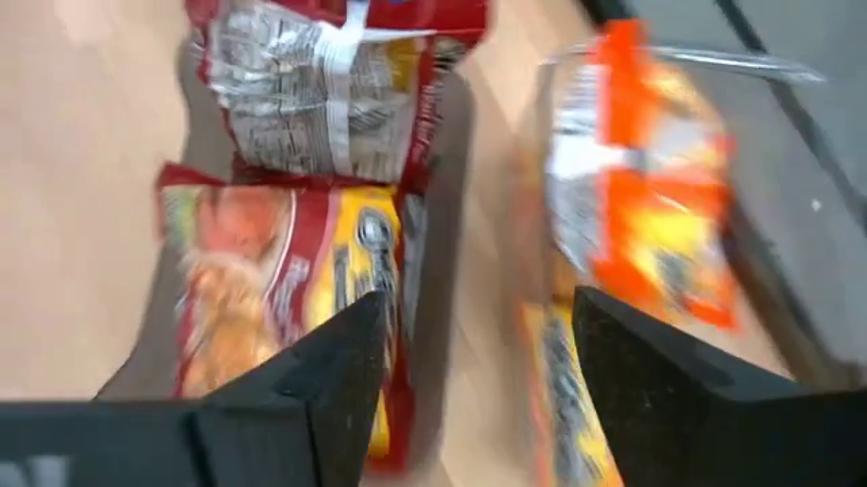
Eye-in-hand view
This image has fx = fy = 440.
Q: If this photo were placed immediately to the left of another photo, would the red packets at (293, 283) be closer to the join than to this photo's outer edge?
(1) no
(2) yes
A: (1) no
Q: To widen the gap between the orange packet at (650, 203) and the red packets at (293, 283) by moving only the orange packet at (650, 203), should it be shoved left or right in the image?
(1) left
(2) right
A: (2) right
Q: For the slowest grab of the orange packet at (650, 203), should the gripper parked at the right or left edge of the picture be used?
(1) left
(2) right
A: (1) left
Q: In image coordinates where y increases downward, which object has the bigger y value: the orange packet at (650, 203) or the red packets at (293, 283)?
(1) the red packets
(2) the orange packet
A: (1) the red packets
